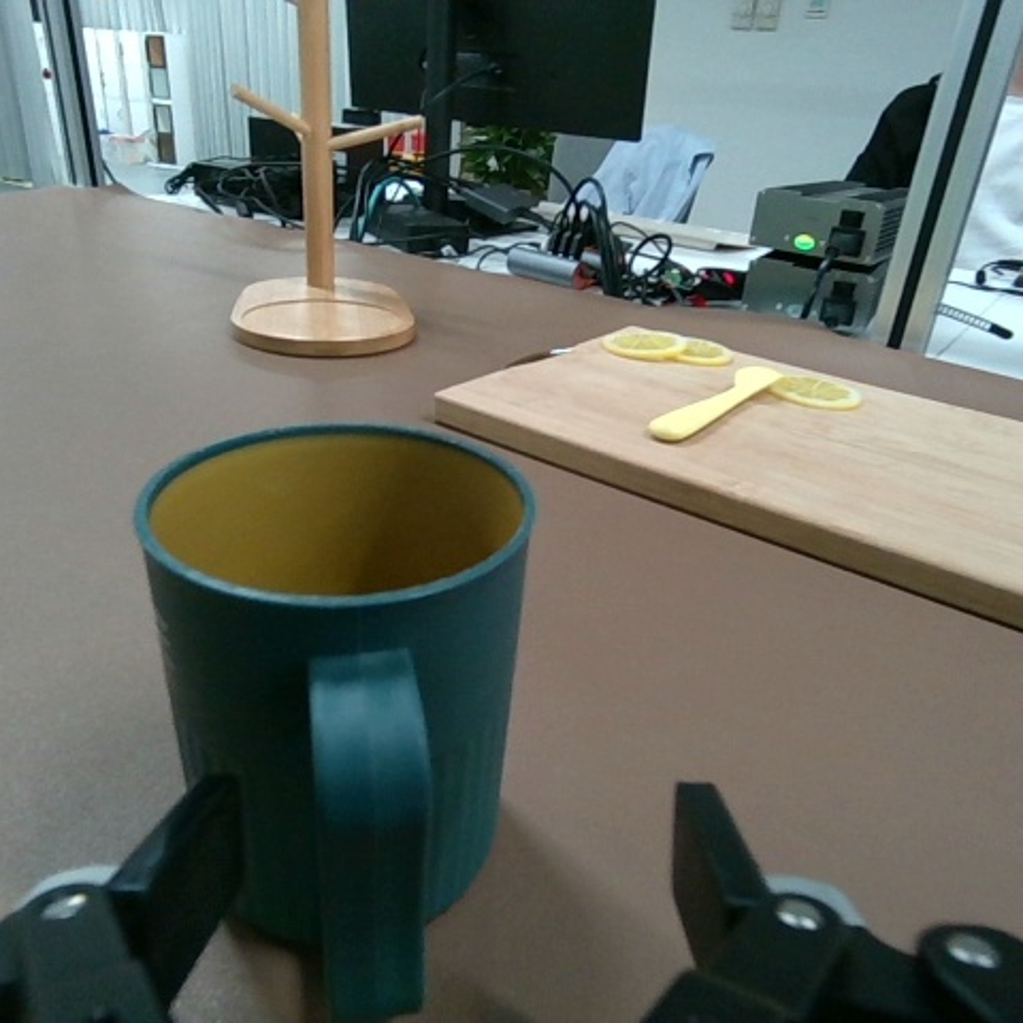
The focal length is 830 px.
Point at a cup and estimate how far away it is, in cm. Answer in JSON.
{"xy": [335, 565], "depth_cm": 22.1}
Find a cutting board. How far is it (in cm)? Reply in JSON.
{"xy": [968, 510], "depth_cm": 38.6}
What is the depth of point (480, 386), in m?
0.49
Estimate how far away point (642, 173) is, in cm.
221.6
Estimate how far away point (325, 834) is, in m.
0.13
